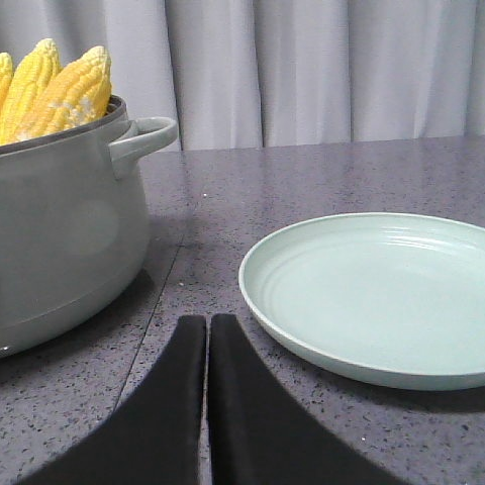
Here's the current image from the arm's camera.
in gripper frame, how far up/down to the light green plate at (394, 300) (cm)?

Go 9.3 cm down.

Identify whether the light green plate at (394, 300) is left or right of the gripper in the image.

Right!

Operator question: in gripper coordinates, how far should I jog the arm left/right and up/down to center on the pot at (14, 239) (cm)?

It's 10.3 cm to the left and 3.3 cm down.

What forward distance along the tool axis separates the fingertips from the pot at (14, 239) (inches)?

Approx. 5.9 in.

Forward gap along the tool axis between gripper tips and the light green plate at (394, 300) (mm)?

It's 189 mm.

